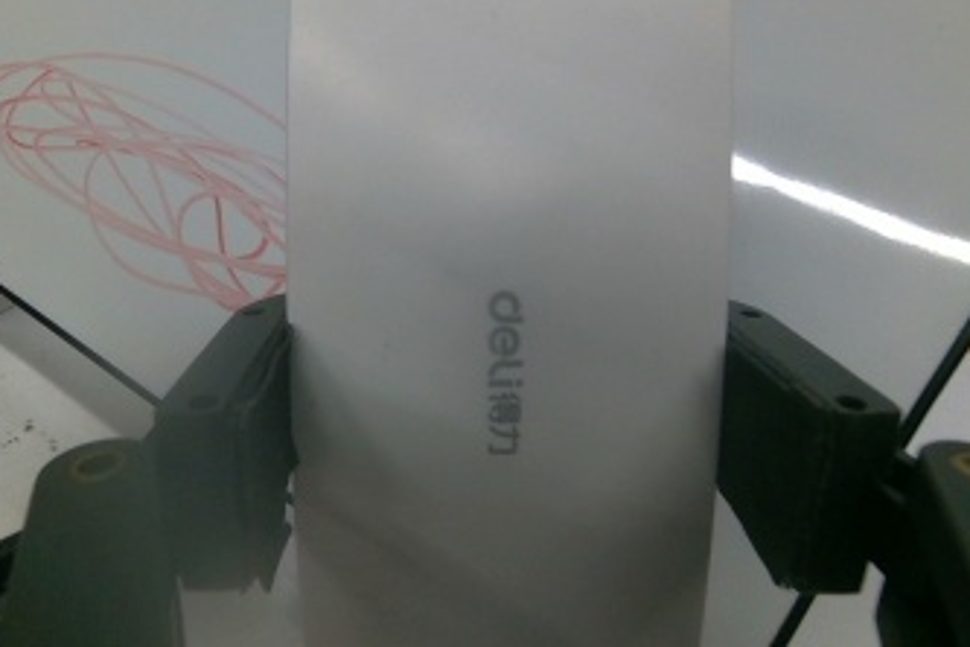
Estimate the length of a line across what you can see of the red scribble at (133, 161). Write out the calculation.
Actual span: about 6.1 cm
Endpoints: (96, 236), (180, 69)
Span in the image = sqrt((180 - 96)^2 + (236 - 69)^2) = 187 px
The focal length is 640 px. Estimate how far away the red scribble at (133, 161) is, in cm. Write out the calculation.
Depth = focal length * actual span / span in the image = 640 * 6.1 / 187 = 20.9 cm
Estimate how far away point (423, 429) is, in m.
0.084
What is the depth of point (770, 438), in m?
0.075
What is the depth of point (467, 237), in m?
0.082
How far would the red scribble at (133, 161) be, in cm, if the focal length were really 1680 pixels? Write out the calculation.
Depth = focal length * actual span / span in the image = 1680 * 6.1 / 187 = 54.8 cm
